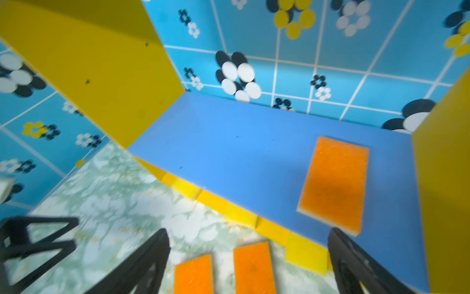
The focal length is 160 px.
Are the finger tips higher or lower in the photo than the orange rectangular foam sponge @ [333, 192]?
lower
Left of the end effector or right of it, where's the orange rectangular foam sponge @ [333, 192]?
right
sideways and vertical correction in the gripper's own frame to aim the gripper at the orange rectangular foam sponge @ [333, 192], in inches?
right by 4.5in; down by 2.3in
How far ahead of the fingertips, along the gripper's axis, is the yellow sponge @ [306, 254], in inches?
about 4.4in
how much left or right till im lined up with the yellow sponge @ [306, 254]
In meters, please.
right by 0.106m
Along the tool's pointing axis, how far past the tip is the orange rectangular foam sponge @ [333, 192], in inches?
about 4.1in
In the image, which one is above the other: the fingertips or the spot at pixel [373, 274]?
the fingertips
